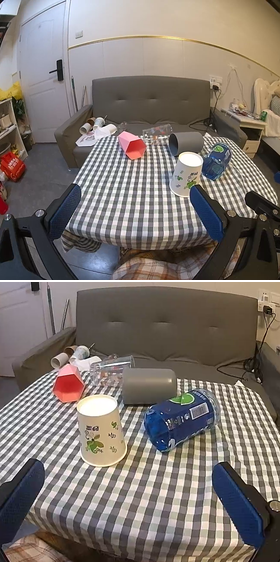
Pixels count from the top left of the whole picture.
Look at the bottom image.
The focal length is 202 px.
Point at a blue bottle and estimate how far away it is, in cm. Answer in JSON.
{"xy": [180, 419], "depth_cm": 26.3}
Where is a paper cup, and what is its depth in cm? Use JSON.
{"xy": [102, 434], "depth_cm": 24.6}
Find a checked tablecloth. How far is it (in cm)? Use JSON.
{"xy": [146, 494], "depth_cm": 22.8}
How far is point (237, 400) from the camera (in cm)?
40.6
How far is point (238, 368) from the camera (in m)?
1.048
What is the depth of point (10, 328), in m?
1.526
